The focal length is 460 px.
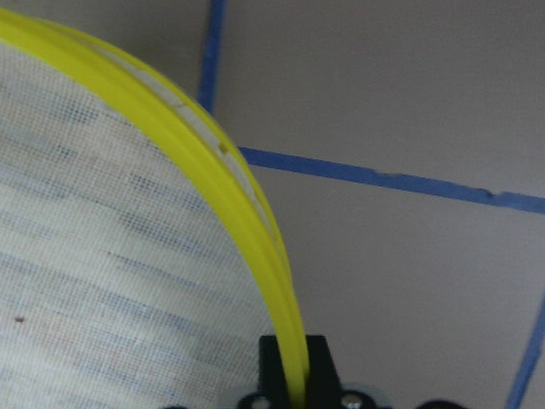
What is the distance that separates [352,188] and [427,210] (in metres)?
0.05

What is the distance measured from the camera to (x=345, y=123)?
27.1 centimetres

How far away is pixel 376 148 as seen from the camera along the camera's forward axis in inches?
10.79

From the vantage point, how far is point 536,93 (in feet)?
0.88

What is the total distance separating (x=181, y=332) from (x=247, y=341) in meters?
0.03

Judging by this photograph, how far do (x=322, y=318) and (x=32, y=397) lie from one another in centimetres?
17.7

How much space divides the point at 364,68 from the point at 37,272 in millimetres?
196

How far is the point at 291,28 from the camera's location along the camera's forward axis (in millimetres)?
258

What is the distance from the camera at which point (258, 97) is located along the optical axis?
10.58 inches

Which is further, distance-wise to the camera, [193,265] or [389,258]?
[389,258]

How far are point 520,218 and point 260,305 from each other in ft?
0.67

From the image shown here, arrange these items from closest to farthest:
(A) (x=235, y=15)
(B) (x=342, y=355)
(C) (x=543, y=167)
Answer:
(A) (x=235, y=15) < (C) (x=543, y=167) < (B) (x=342, y=355)

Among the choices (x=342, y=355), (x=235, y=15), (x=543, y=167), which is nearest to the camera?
(x=235, y=15)

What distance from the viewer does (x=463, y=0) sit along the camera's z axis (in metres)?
0.25

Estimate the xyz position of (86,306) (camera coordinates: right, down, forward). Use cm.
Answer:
(-6.9, 3.8, 17.1)

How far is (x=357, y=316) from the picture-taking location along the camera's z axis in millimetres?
304

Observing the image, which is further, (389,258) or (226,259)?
(389,258)

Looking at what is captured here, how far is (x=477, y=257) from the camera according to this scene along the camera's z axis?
29.1 centimetres

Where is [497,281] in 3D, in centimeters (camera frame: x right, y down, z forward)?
(14.2, 4.8, 29.7)

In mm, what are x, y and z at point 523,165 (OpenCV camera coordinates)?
(149, -23, 277)

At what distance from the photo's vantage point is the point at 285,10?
0.839ft

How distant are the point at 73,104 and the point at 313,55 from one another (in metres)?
0.16

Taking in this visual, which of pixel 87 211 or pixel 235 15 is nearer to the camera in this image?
pixel 87 211
